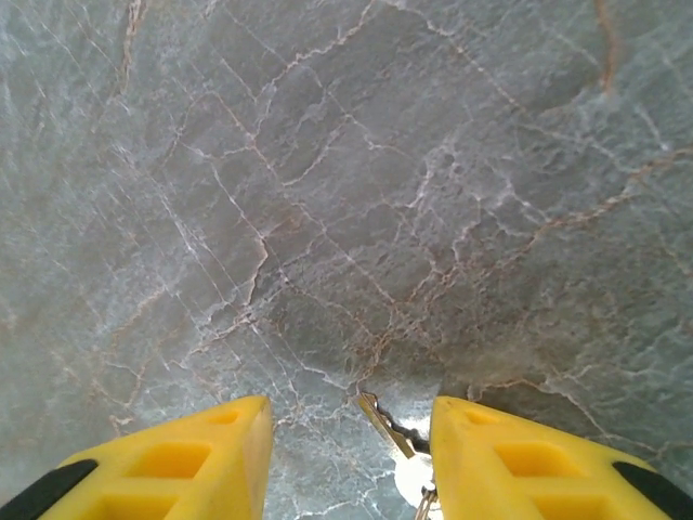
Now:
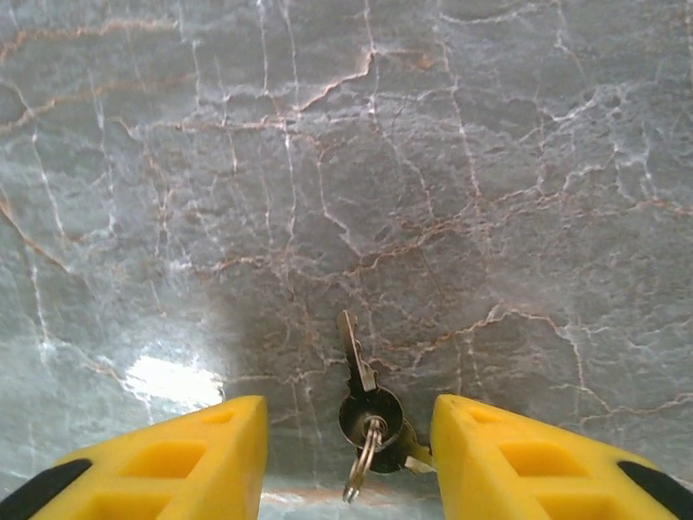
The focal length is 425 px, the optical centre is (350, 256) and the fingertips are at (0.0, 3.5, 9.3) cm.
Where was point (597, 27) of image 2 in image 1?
[391, 112]
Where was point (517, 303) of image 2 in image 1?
[485, 378]
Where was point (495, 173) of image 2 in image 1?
[394, 277]
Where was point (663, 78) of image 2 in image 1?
[476, 111]
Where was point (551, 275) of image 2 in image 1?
[499, 339]
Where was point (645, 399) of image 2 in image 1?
[690, 425]
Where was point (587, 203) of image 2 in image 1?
[486, 260]
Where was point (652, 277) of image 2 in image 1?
[602, 297]
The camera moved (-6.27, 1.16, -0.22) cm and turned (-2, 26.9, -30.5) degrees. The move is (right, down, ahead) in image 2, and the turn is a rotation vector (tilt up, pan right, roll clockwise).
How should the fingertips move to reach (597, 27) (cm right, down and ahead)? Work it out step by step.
In image 1: (391, 112)
Lens distortion: small
Corrected for the turn = (391, 112) rotated by (2, -26.9, 30.5) degrees = (271, 81)
Shift in x = 271 − 597 = -326 px
Pixels from centre = 271 − 350 = -79 px
Depth = (focal length × move right − pixels from centre × move ahead) ÷ shift = (425 × (-6.27) − (-79) × (-0.22)) ÷ (-326) = (-2664.75 − 17.38) ÷ (-326) = -2682.13 ÷ (-326) = 8.2 cm
Right of the camera = (x − centre x) × depth ÷ focal length = (597 − 350) × 8.2 ÷ 425 = 4.8 cm
Down from the camera = (y − centre y) × depth ÷ focal length = (27 − 256) × 8.2 ÷ 425 = -4.4 cm
From the fingertips = (right, down, depth) − fingertips = (4.8, -4.4, 8.2) − (0.0, 3.5, 9.3) = (4.8, -7.9, -1.1) cm
Would the fingertips close on that exact spot? no
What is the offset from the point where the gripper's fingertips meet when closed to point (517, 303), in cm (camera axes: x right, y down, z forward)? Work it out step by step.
In image 1: (485, 378)
Lens distortion: small
Corrected for the turn = (485, 378) rotated by (2, -26.9, 30.5) degrees = (214, 361)
Shift in x = 214 − 517 = -303 px
Pixels from centre = 214 − 350 = -136 px
Depth = (focal length × move right − pixels from centre × move ahead) ÷ shift = (425 × (-6.27) − (-136) × (-0.22)) ÷ (-303) = (-2664.75 − 29.92) ÷ (-303) = -2694.67 ÷ (-303) = 8.9 cm
Right of the camera = (x − centre x) × depth ÷ focal length = (517 − 350) × 8.9 ÷ 425 = 3.5 cm
Down from the camera = (y − centre y) × depth ÷ focal length = (303 − 256) × 8.9 ÷ 425 = 1.0 cm
From the fingertips = (right, down, depth) − fingertips = (3.5, 1.0, 8.9) − (0.0, 3.5, 9.3) = (3.5, -2.5, -0.4) cm
Would the fingertips close on that exact spot? no
